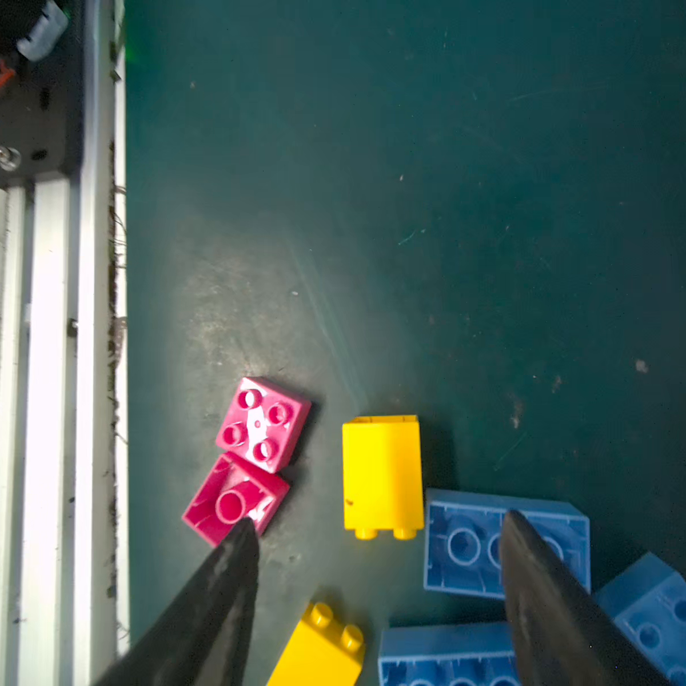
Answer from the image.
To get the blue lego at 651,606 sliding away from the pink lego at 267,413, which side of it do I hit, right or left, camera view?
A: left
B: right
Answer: A
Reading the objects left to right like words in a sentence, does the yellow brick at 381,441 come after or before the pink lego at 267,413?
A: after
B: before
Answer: A
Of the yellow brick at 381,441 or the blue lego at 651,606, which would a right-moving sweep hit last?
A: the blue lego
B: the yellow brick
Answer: A
